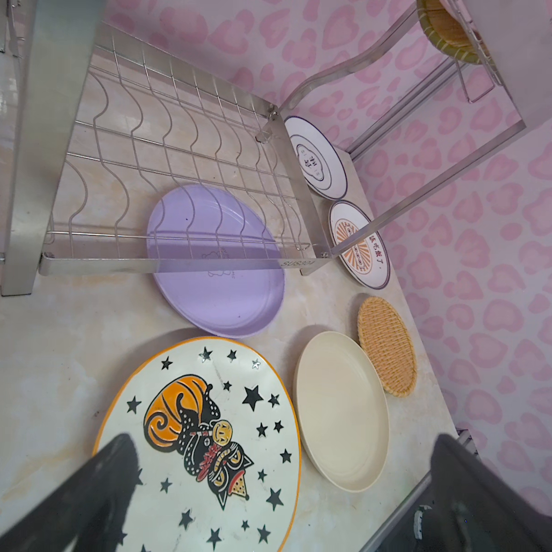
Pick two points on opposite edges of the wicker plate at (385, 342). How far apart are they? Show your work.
Actual size ≈ 17.8 cm
Edge pixels: (364, 301), (412, 390)
Apparent size = √((412 - 364)² + (390 - 301)²) = 101 px
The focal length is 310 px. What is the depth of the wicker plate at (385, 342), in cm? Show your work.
Depth = focal length · actual size / apparent size = 310 · 17.8 / 101 = 54.6 cm
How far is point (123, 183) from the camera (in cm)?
36.9
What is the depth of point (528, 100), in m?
0.245
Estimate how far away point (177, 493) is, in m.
0.276
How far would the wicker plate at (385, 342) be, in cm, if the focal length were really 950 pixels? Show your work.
Depth = focal length · actual size / apparent size = 950 · 17.8 / 101 = 167.4 cm
